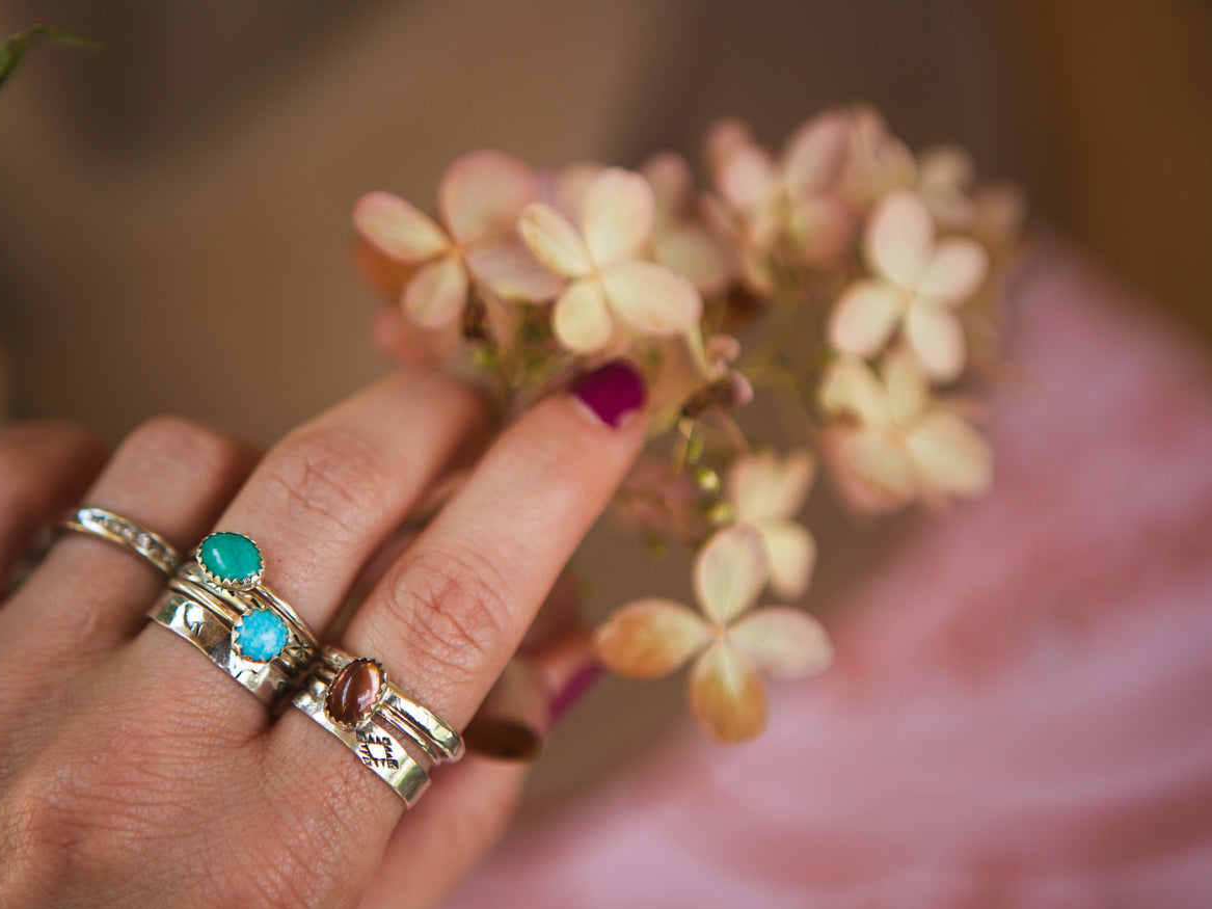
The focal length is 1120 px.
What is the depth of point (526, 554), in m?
0.135
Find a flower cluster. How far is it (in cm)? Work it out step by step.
Position in the image: (719, 332)
Edge pixels: (358, 202), (989, 458)
Size in the image = √((989 - 358)² + (458 - 202)²) = 681 px
Real size ≈ 8.8 cm
Distance from the camera = focal length · real size / size in the image = 1120 · 8.8 / 681 = 14.5 cm
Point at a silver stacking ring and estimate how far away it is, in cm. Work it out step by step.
Position in the image: (239, 618)
Edge pixels: (190, 559), (294, 688)
Size in the image = √((294 - 190)² + (688 - 559)²) = 166 px
Real size ≈ 1.9 cm
Distance from the camera = focal length · real size / size in the image = 1120 · 1.9 / 166 = 12.8 cm
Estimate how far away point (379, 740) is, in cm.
12.6
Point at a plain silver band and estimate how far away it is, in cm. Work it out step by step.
Position in the image: (220, 645)
Edge pixels: (161, 596), (290, 696)
Size in the image = √((290 - 161)² + (696 - 596)²) = 163 px
Real size ≈ 1.8 cm
Distance from the camera = focal length · real size / size in the image = 1120 · 1.8 / 163 = 12.4 cm
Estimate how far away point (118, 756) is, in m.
0.123
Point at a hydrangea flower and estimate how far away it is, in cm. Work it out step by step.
Position in the image: (721, 636)
Edge pixels: (597, 636), (831, 642)
Size in the image = √((831 - 597)² + (642 - 636)²) = 234 px
Real size ≈ 2.9 cm
Distance from the camera = focal length · real size / size in the image = 1120 · 2.9 / 234 = 13.9 cm
